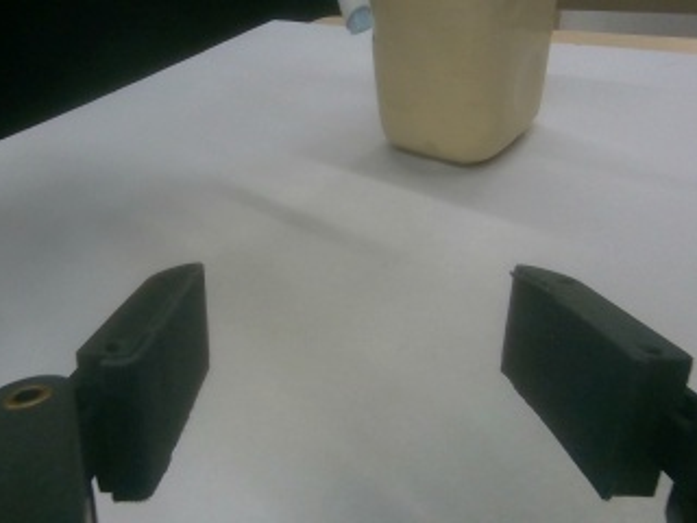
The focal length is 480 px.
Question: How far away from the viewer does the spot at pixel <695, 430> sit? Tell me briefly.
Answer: The spot at pixel <695, 430> sits 67mm from the camera.

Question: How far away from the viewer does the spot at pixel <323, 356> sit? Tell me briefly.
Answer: The spot at pixel <323, 356> sits 199mm from the camera.

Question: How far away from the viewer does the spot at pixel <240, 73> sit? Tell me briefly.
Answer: The spot at pixel <240, 73> sits 488mm from the camera.

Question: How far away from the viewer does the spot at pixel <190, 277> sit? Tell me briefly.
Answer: The spot at pixel <190, 277> sits 92mm from the camera.

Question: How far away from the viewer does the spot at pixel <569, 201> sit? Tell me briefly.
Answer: The spot at pixel <569, 201> sits 258mm from the camera.

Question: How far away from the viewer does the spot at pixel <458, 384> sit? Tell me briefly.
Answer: The spot at pixel <458, 384> sits 182mm from the camera.

